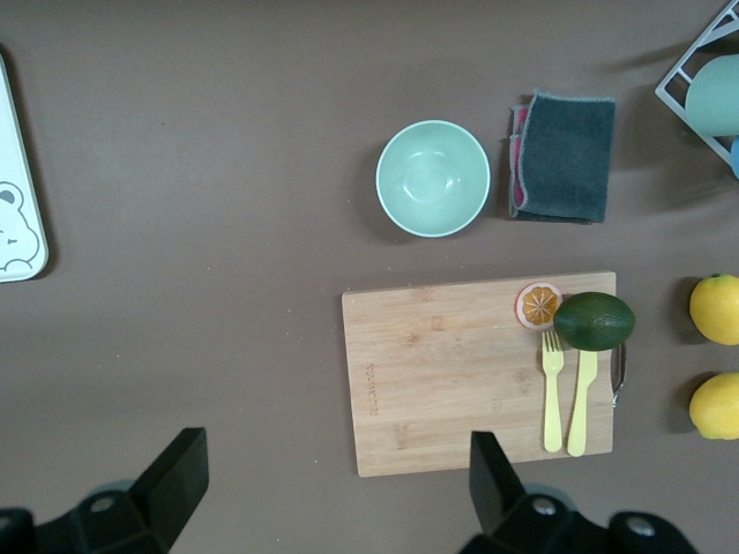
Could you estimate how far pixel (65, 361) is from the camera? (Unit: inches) 21.3 inches.
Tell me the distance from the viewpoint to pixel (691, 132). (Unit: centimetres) 51.7 centimetres.
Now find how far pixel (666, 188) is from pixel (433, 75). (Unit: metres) 0.308 metres.
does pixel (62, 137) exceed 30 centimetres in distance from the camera Yes.
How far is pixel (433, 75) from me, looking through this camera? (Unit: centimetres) 49.9 centimetres.
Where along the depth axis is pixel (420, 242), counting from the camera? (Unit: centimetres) 53.0 centimetres.
